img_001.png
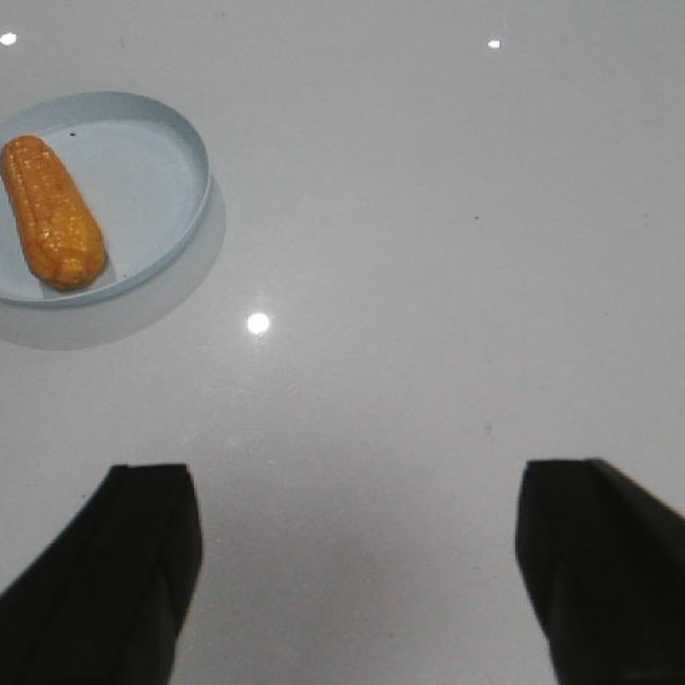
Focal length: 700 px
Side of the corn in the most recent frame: left.
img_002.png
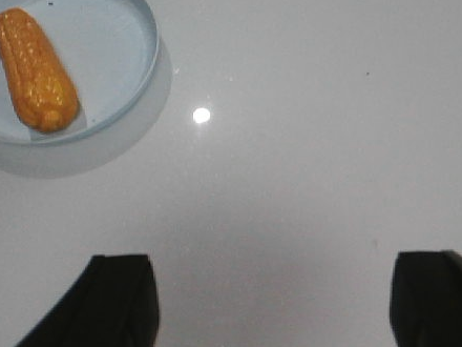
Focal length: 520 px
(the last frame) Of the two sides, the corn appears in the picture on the left.
